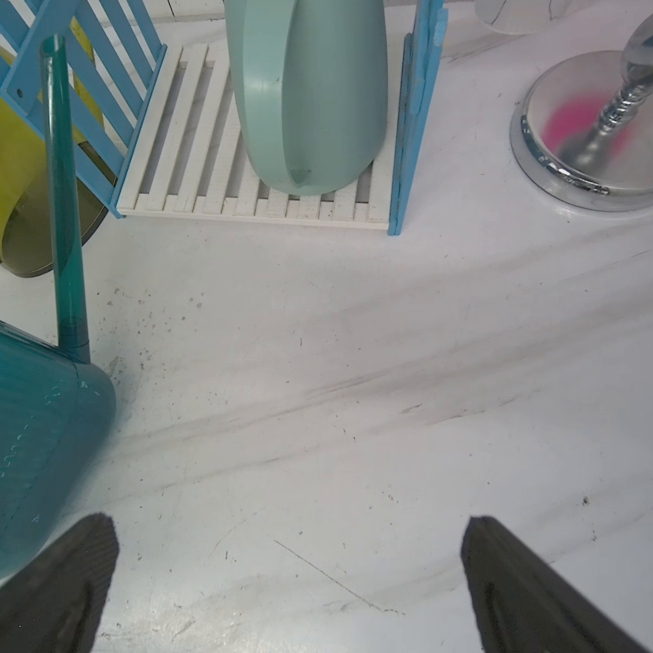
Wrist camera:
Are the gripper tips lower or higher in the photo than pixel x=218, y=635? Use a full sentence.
The gripper tips are higher in the photo.
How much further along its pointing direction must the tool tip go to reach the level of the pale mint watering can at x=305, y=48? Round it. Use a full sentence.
The approach-axis offset between the TCP and the pale mint watering can at x=305, y=48 is 20 cm.
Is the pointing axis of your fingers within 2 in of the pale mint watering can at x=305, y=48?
no
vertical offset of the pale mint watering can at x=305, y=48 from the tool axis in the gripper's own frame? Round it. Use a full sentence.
The gripper's vertical error to the pale mint watering can at x=305, y=48, expressed in its own frame, is 13 cm up.
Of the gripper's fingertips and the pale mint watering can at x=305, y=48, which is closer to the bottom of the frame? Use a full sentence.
The gripper's fingertips are closer to the bottom edge than the pale mint watering can at x=305, y=48.
